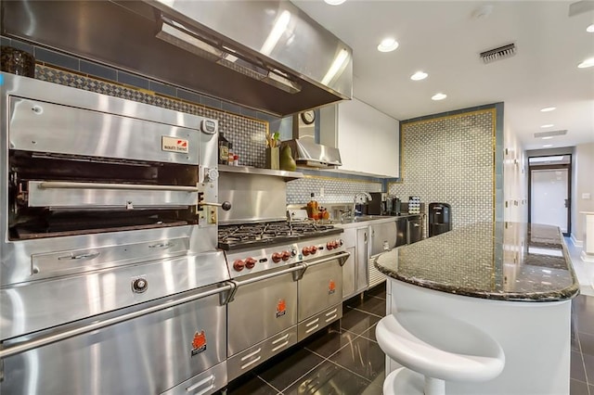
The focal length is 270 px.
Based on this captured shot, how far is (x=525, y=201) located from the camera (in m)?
7.62

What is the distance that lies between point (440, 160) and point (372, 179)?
1.07 m

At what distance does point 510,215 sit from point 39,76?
6.08 metres

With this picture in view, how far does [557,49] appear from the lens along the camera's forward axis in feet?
7.82

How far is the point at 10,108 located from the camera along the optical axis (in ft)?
3.30

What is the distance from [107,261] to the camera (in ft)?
3.96

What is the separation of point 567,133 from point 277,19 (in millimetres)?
6926

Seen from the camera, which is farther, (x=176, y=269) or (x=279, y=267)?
(x=279, y=267)

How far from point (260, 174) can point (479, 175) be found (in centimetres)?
331

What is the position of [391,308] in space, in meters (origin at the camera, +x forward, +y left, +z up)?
(1.28, -0.45, -0.53)

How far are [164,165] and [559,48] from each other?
3.38 metres

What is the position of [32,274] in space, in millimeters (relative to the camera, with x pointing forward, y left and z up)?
(1037, 1024, -299)

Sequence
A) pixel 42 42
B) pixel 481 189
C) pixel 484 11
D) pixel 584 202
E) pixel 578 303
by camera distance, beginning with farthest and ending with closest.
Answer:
pixel 584 202
pixel 481 189
pixel 578 303
pixel 484 11
pixel 42 42

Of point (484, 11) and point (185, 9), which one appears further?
point (484, 11)

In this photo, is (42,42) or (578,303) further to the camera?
(578,303)

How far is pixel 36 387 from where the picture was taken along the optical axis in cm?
102

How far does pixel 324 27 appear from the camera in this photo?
6.61 feet

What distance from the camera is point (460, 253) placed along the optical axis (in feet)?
4.68

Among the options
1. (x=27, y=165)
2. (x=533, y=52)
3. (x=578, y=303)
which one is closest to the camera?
(x=27, y=165)

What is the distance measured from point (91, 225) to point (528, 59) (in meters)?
3.74

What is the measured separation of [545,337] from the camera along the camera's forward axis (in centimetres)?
98

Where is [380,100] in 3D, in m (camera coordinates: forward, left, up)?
(3.67, -1.15, 1.33)

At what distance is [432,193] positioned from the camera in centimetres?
436
